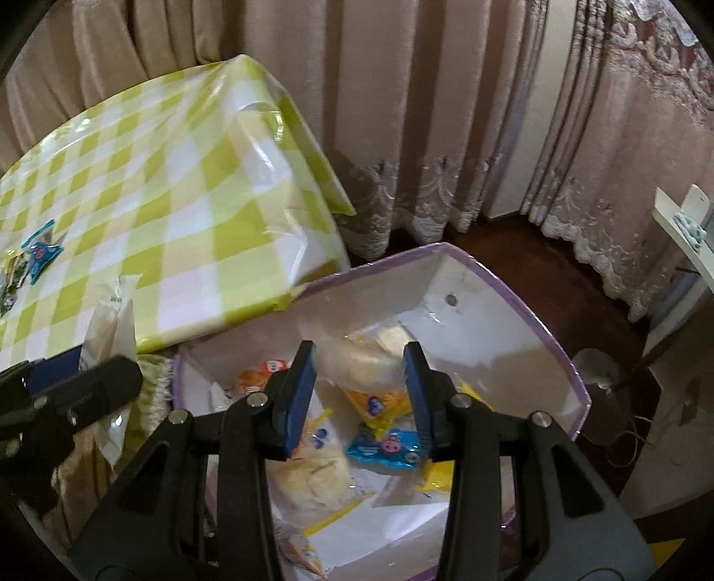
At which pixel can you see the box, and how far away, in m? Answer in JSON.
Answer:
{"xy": [554, 353], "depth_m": 0.218}

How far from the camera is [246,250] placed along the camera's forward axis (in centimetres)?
22.8

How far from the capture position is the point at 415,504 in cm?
20.8

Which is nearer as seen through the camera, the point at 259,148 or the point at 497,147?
the point at 259,148

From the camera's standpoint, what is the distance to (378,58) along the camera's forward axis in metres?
0.490

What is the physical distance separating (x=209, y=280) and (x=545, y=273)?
139.4 centimetres

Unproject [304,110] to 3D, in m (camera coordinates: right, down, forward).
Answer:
(-0.132, -0.406, 0.556)

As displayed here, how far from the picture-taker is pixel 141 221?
0.837ft

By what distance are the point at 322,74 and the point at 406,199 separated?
20.15 inches

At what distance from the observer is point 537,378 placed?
9.34 inches

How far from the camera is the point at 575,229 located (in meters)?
1.055

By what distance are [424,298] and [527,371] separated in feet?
0.547

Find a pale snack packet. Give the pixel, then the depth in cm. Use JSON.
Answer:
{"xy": [362, 367], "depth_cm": 11.7}

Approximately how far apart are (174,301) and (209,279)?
0.037m

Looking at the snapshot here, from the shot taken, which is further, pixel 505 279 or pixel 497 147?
pixel 505 279

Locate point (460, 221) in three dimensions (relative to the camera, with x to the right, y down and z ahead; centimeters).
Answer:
(40.8, -24.3, 105.5)

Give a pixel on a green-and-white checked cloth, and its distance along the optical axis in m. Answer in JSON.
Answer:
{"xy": [147, 201], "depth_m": 0.278}

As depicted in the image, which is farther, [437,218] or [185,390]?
[437,218]

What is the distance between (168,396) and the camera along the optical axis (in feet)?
0.513

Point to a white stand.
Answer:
(668,214)

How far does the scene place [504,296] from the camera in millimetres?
267
